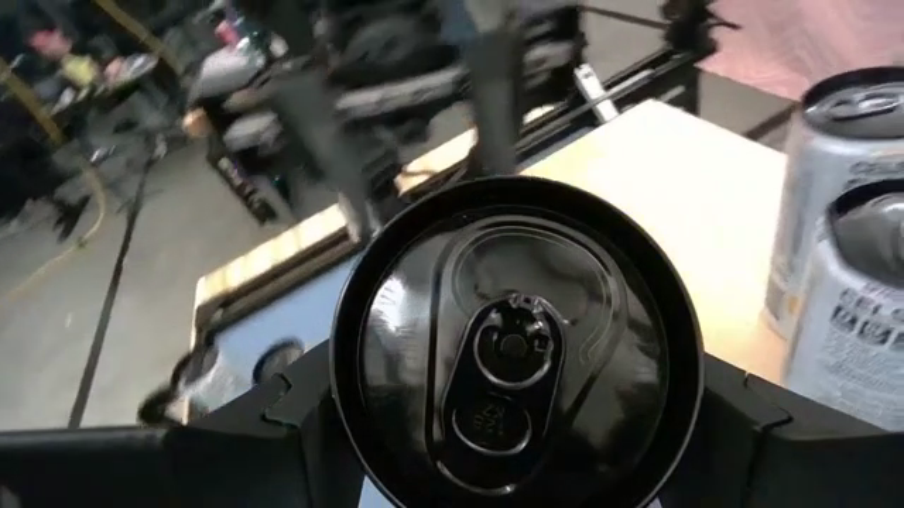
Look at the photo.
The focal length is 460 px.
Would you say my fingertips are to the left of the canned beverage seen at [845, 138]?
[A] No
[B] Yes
B
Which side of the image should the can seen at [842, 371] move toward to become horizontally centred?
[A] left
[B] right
A
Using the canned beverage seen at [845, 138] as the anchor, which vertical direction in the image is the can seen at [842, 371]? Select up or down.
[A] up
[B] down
B
